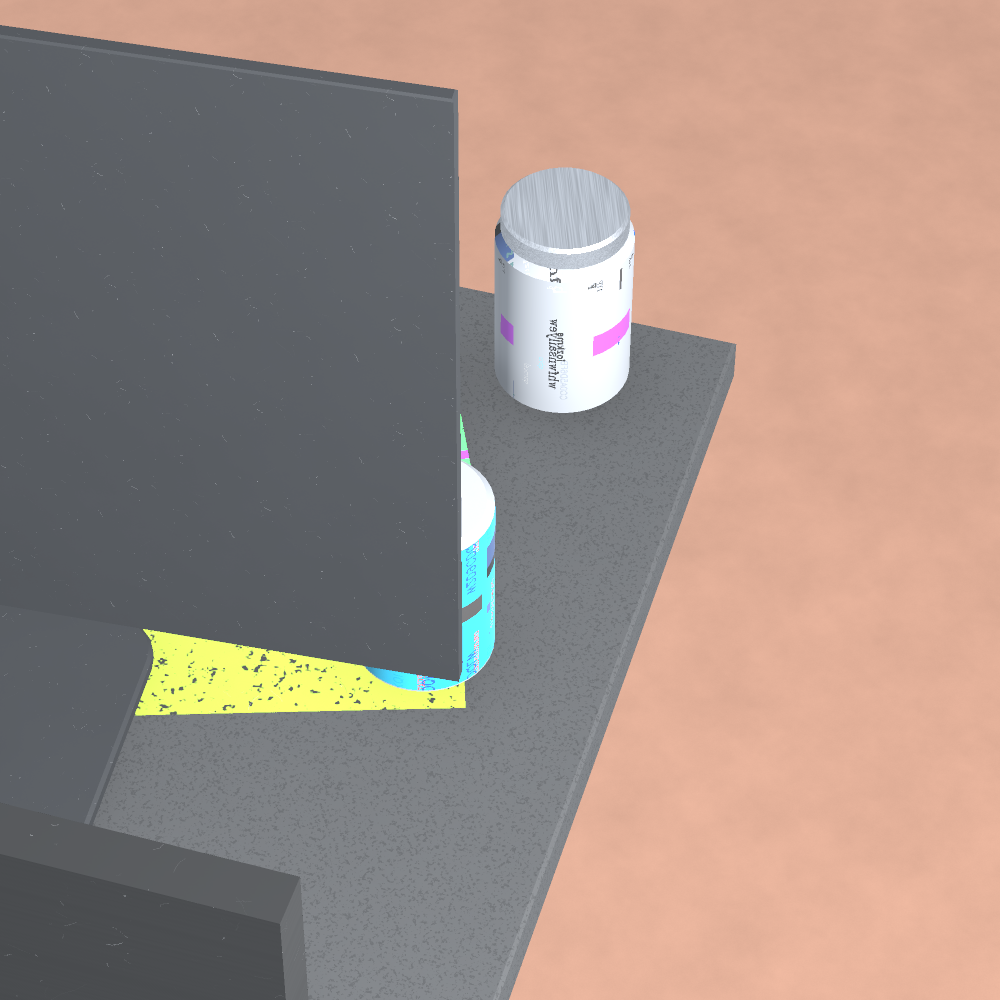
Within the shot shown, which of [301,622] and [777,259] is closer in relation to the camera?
[301,622]

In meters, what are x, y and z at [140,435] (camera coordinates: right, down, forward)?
(-0.163, -0.029, 1.497)

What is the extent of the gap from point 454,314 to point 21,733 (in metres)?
0.411

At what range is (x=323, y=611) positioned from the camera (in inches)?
61.36

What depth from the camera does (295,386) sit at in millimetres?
1453

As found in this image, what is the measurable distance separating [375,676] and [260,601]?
0.542ft

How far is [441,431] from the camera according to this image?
1453mm

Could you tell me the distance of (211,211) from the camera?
54.62 inches

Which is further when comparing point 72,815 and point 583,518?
point 583,518

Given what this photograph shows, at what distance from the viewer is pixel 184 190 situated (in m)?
1.382

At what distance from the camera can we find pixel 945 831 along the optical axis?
2498mm

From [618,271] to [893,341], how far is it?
1115mm

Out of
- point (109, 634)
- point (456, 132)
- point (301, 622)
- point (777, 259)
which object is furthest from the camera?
point (777, 259)

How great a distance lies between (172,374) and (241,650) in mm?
301

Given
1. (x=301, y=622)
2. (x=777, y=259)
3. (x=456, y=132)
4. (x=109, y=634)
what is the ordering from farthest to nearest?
1. (x=777, y=259)
2. (x=109, y=634)
3. (x=301, y=622)
4. (x=456, y=132)

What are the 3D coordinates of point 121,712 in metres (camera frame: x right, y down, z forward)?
(-0.194, 0.109, 1.691)

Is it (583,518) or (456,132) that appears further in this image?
(583,518)

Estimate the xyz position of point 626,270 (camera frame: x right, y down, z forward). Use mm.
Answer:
(69, -125, 1796)

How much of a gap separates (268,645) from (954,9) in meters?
1.778

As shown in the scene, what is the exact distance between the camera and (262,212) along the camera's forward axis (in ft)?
4.532

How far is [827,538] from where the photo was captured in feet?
8.878

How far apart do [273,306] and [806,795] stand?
1.192 meters

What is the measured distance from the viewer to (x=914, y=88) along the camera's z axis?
3104 mm
